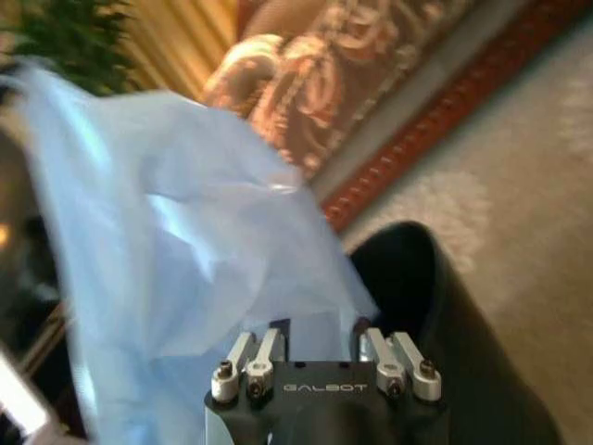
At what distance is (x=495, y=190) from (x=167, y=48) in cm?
250.6

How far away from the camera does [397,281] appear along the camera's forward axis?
451mm

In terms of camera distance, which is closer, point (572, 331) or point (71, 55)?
point (572, 331)

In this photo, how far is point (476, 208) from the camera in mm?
684

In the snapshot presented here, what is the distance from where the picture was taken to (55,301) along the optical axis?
1894 millimetres

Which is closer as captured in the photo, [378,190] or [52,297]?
[378,190]

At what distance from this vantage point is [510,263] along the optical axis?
553 millimetres

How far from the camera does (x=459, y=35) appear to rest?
73.5 centimetres

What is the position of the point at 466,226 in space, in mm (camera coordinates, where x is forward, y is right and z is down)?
(679, 376, -3)

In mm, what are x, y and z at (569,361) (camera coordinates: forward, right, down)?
(415, 372, 137)

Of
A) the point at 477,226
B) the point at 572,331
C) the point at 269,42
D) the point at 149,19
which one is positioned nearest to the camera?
the point at 572,331

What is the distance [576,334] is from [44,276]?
2.486m

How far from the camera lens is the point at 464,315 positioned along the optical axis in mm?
291

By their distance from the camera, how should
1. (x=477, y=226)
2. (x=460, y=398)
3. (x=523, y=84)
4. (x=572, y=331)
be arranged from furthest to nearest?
(x=523, y=84), (x=477, y=226), (x=572, y=331), (x=460, y=398)

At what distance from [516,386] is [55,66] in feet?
7.607

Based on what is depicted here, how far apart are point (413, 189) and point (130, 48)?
2.527 m

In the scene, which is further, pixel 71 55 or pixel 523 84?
pixel 71 55

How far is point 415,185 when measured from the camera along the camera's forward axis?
0.919 meters

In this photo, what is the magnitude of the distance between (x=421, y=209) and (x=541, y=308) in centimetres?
38.7

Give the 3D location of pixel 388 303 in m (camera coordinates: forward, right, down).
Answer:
(0.467, 0.137, 0.087)

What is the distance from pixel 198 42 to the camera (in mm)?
2354

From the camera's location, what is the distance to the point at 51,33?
5.517 feet

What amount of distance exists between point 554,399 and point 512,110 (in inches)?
22.26
